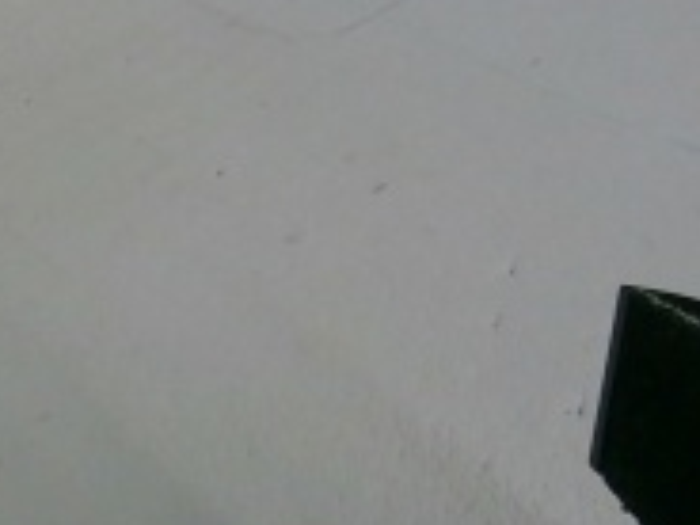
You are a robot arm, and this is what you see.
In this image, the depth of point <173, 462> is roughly 17 cm.
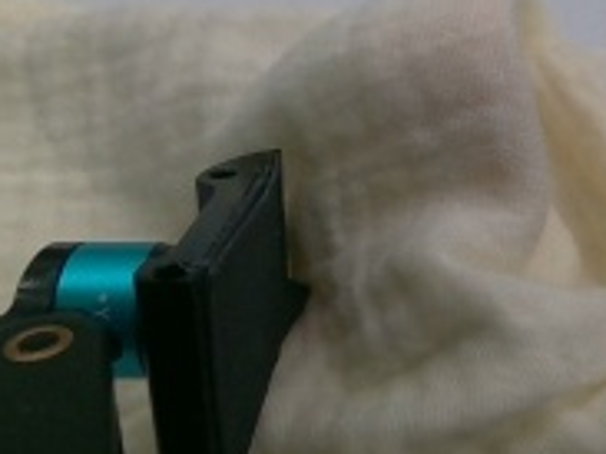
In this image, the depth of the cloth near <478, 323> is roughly 8 cm.
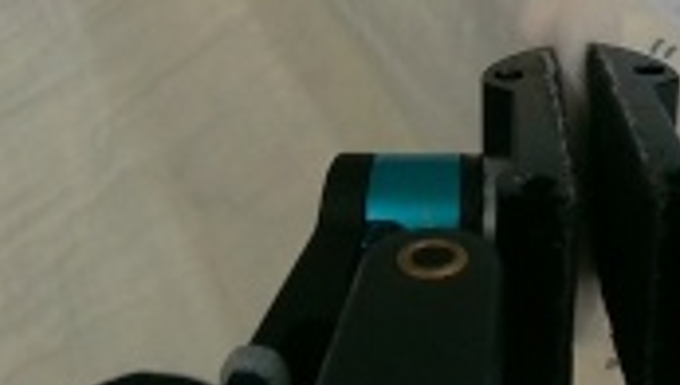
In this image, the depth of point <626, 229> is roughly 8 cm.
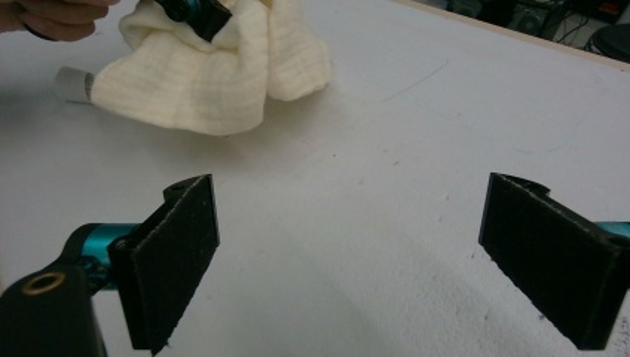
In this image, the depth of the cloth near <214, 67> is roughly 21 cm.
